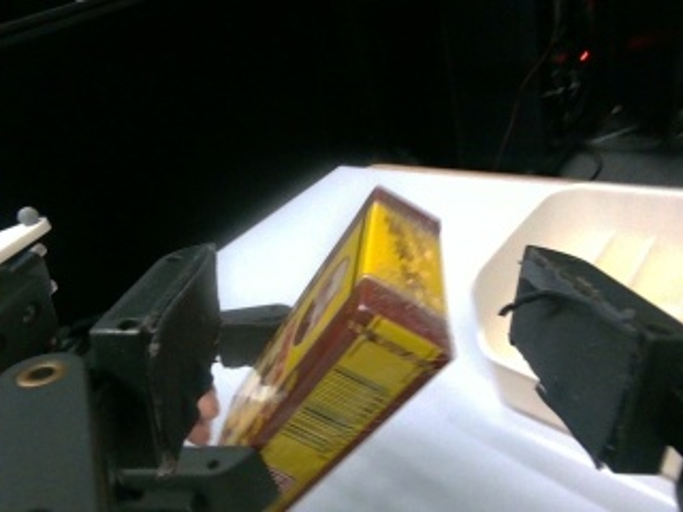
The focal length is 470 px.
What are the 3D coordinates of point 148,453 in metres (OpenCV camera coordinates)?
(-0.030, 0.030, 0.070)

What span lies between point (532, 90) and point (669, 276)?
1430 millimetres

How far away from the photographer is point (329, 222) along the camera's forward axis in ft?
1.941

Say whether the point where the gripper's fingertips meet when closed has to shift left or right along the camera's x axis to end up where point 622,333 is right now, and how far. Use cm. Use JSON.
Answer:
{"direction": "right", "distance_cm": 3.8}

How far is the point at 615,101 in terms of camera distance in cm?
198.7

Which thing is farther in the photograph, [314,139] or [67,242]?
[314,139]

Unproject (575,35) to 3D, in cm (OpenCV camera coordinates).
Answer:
(93.2, -88.4, 188.8)

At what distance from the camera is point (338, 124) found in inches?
63.88

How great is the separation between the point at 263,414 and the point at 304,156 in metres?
1.414

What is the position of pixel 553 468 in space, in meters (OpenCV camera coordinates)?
(0.119, 0.120, 0.266)

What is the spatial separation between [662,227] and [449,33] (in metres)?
1.309

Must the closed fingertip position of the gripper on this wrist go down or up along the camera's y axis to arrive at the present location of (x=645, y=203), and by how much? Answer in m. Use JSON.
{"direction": "up", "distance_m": 0.040}

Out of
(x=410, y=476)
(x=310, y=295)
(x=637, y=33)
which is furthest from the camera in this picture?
(x=637, y=33)

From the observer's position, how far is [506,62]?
1.496 m

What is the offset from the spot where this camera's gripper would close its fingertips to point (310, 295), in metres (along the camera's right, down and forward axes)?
(-0.013, 0.006, 0.032)

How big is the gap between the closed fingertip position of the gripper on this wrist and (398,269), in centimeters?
1.1

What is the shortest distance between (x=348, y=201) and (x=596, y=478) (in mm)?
441

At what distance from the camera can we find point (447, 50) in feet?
4.735

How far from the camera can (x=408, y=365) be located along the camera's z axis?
98 mm

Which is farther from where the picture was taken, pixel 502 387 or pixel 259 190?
pixel 259 190

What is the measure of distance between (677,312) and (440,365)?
0.230 m

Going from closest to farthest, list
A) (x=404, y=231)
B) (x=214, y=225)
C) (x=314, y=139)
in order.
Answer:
(x=404, y=231)
(x=214, y=225)
(x=314, y=139)

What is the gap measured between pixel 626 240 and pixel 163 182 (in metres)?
0.985

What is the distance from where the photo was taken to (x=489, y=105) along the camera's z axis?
1559mm

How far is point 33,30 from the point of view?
0.825m

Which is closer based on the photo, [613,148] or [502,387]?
[502,387]

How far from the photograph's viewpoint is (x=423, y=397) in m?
0.330
